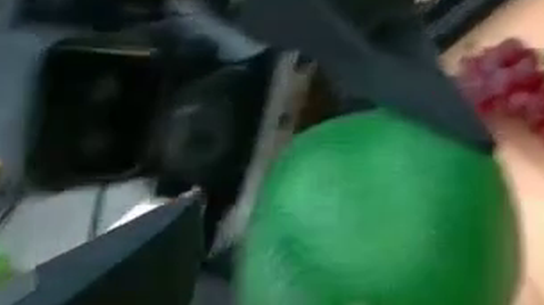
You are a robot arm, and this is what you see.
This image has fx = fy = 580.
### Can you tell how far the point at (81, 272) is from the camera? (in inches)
3.2 inches

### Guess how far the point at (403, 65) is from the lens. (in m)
0.144 meters

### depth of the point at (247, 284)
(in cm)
12.5 centimeters

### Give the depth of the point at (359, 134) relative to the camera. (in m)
0.125 meters

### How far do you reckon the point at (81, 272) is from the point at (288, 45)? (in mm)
95 millimeters

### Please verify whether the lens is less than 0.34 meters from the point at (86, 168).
yes

